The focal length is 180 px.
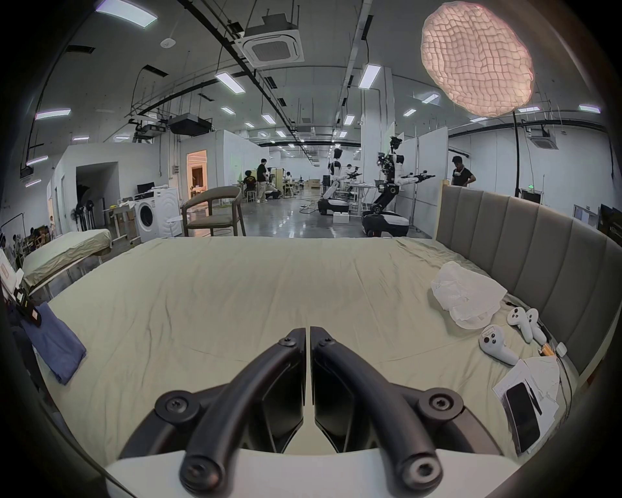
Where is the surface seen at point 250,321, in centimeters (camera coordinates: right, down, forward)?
(-14.7, 17.2, 40.5)

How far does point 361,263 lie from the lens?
2.354 ft

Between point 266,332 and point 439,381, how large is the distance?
14.76 inches

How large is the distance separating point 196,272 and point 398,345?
693 millimetres

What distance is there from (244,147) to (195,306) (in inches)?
335.61

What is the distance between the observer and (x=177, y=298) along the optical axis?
1.492 feet

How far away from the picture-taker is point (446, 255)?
75.7cm

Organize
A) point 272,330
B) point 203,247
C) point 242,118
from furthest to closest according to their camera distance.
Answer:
point 242,118
point 203,247
point 272,330

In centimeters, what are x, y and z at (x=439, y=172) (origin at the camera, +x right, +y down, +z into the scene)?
(190.2, -114.3, 214.6)

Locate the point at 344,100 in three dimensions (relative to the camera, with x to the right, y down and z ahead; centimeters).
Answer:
(125.5, -561.2, 536.9)

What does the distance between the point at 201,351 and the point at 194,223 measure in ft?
5.373

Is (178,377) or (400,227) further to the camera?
(400,227)

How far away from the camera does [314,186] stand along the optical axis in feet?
24.478

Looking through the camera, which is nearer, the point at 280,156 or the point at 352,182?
the point at 352,182

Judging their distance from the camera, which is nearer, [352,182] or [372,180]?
[352,182]

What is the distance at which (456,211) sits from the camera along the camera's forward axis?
773mm

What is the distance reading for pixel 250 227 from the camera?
10.903 ft

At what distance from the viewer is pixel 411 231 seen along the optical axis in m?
3.064

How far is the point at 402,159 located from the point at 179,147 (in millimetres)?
8540

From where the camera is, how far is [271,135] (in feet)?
23.311

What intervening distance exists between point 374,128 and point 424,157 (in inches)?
133.13

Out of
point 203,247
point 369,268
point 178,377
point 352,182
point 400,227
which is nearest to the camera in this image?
point 178,377

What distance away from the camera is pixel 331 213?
13.433ft
